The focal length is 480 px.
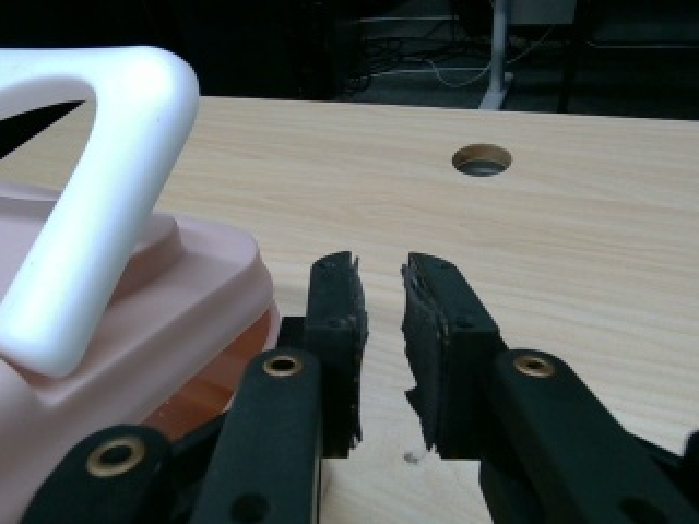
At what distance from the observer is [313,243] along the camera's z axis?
367mm

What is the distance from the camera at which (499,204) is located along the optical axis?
0.367 m

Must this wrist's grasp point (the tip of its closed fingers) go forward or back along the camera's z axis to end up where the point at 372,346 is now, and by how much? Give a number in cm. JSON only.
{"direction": "forward", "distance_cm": 18.1}

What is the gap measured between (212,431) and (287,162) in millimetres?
406

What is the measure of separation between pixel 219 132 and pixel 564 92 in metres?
0.957

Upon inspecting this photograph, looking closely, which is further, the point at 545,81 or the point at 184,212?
the point at 545,81

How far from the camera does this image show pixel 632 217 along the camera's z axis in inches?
13.22

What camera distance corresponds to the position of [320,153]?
1.495ft

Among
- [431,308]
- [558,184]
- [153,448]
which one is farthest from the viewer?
[558,184]

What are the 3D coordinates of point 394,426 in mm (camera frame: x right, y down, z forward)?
(24, 88, 255)

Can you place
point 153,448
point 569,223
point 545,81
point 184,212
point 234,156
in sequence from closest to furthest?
point 153,448 → point 569,223 → point 184,212 → point 234,156 → point 545,81

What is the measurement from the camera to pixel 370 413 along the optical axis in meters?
0.262

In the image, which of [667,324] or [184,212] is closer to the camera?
[667,324]

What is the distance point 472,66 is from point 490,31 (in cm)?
16.6

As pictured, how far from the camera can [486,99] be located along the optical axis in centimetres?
161.4

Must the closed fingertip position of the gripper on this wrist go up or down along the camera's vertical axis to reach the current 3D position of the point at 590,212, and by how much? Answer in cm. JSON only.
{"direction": "up", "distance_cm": 4.2}

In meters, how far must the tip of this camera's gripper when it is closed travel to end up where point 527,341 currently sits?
0.198

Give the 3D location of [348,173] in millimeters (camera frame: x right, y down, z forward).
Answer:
(-1, -79, 425)

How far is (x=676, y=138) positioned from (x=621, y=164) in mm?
58

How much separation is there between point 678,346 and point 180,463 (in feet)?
0.940

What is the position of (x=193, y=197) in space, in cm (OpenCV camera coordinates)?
(-14.5, -6.0, 43.6)

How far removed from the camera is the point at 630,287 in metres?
0.296

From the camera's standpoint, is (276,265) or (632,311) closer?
(632,311)

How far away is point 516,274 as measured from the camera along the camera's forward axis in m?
0.317

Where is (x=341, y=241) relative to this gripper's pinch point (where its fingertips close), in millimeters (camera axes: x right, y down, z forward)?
(-12, -22, 252)

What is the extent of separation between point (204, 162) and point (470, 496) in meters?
0.388

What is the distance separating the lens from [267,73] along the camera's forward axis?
1574 mm
